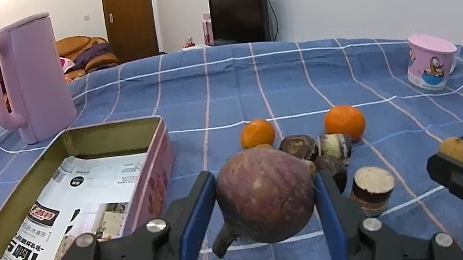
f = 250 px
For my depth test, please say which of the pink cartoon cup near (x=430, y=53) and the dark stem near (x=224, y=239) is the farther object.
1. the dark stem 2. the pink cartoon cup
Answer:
2
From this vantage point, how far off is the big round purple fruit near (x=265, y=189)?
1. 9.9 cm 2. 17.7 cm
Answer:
1
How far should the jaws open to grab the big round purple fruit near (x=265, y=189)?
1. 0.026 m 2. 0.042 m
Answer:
2
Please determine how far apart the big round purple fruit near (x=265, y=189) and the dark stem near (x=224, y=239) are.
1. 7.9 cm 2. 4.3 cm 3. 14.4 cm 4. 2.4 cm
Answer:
2
